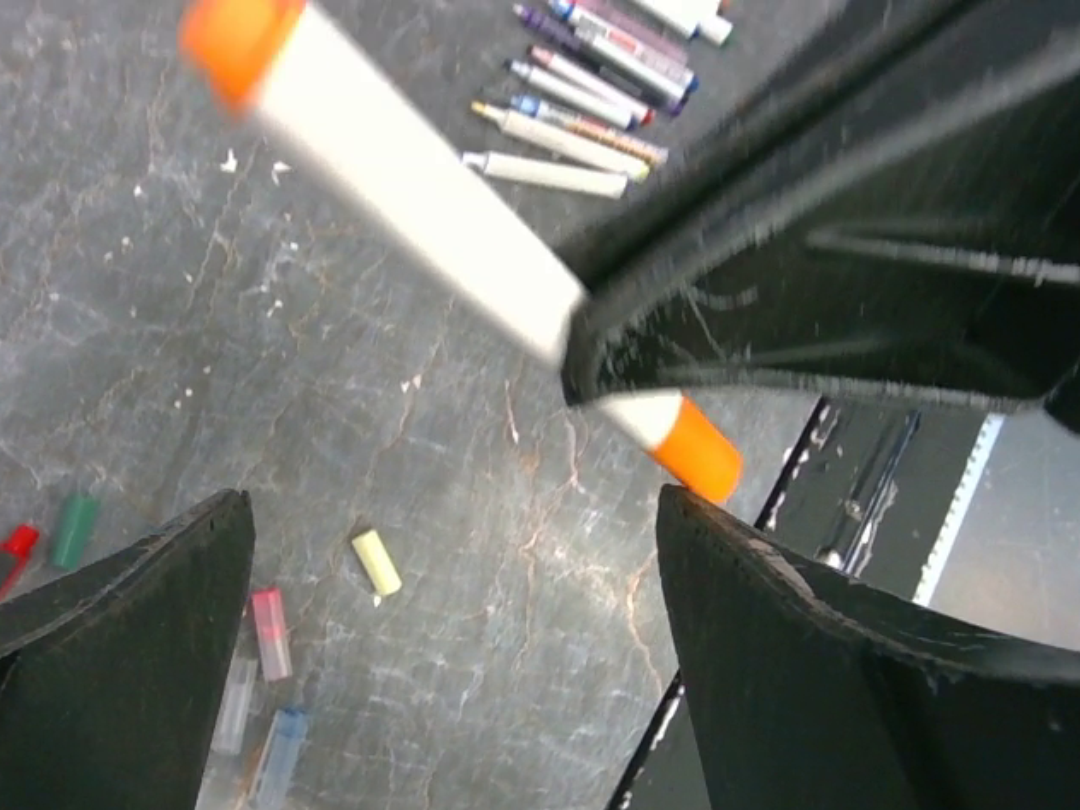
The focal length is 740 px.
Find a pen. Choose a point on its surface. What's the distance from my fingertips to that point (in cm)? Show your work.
Where the fingertips would meet: pixel (451, 504), depth ≈ 14.9 cm
Pen: pixel (563, 89), depth ≈ 43.4 cm
Forward = object depth - fingertip depth = 43.4 - 14.9 = 28.5 cm
Right of the fingertips ≈ 6.2 cm
Down from the fingertips ≈ -20.9 cm
Distance = √(forward² + right² + down²) = √(28.5² + 6.2² + (-20.9)²) = 35.9 cm
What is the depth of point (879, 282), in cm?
10.8
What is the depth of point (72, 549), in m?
0.310
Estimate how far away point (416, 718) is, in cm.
35.3
